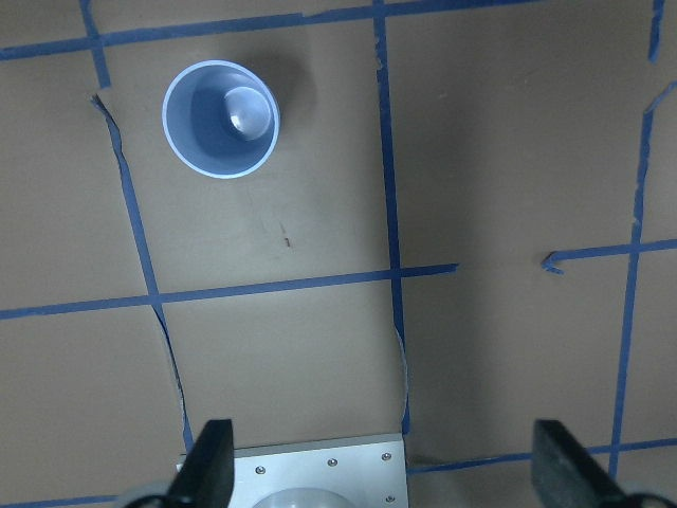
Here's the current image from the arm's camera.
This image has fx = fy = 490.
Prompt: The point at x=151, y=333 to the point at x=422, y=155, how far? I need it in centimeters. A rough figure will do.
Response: Looks like 32cm.

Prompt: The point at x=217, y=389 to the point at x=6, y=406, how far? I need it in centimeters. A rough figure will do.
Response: Looks like 22cm.

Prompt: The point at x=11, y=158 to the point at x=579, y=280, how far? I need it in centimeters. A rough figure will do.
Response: Looks like 55cm.

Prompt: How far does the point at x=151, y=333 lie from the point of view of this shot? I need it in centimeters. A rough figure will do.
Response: Its depth is about 49cm.

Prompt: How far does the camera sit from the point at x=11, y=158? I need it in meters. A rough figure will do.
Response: It's about 0.43m away.

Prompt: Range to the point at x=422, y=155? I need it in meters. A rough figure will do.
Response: The point at x=422, y=155 sits about 0.45m away.

